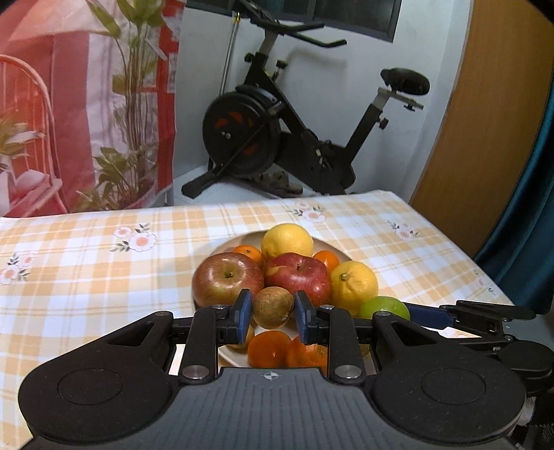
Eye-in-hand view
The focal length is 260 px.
The camera depth at point (144, 293) is twenty-five centimetres.
The real-world distance between the open tablecloth at (86, 263) and the small brown fruit at (272, 307) is approximately twenty-six centimetres.
The estimated depth of the small brown fruit at (272, 307) from the camera is fourteen centimetres.
The vector from point (292, 304) to point (250, 275) has a length of eight centimetres.
Looking through the camera, the open tablecloth at (86, 263) is about twenty-six centimetres away.
